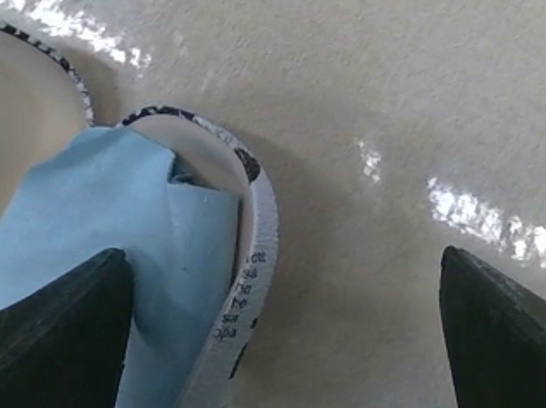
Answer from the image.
Operator: Is pixel x=193, y=135 nearer to the point the photo was taken from than pixel x=545, y=221?
1) No
2) Yes
Robot: 2) Yes
Operator: From this vantage point, how far off is pixel x=202, y=78?
1) 7 inches
2) 12 inches
3) 22 inches
4) 4 inches
Robot: 1) 7 inches
Operator: what depth is pixel x=533, y=238 at
1) 7 inches
2) 14 inches
Robot: 1) 7 inches
Operator: What depth would a depth sensor at the camera report for pixel x=431, y=159?
1) 7 inches
2) 3 inches
Robot: 1) 7 inches
Operator: What's the camera depth reading for pixel x=417, y=181?
1) 7 inches
2) 3 inches
Robot: 1) 7 inches
Operator: Work out how far pixel x=202, y=78 is from pixel x=545, y=221.
1) 4 inches
2) 2 inches
Robot: 1) 4 inches
Operator: Report the point-to-point distance between pixel x=12, y=119 and pixel x=193, y=135.
1) 4 inches
2) 8 inches
3) 1 inch
4) 2 inches
Robot: 4) 2 inches
